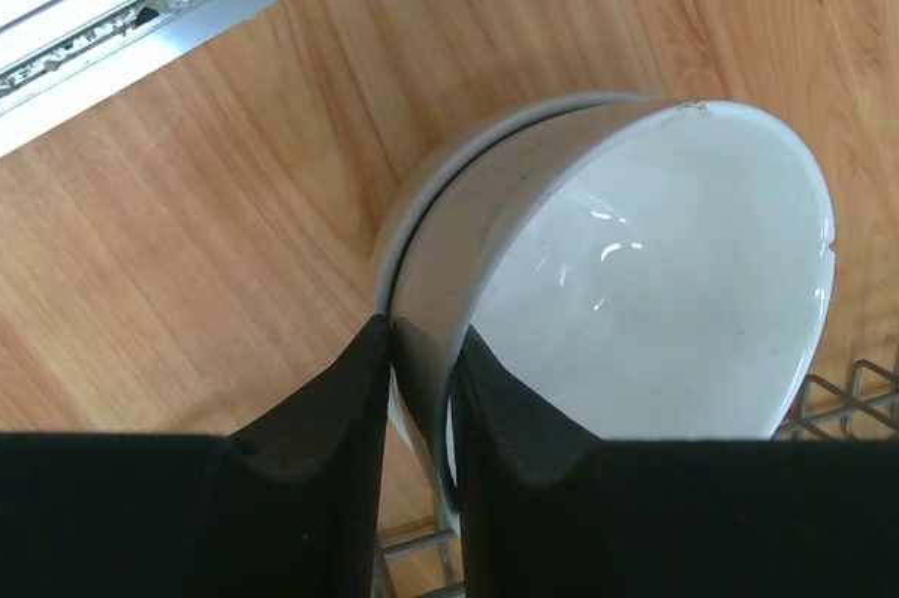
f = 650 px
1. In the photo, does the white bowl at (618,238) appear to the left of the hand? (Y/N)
N
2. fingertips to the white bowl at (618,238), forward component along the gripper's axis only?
0.035 meters
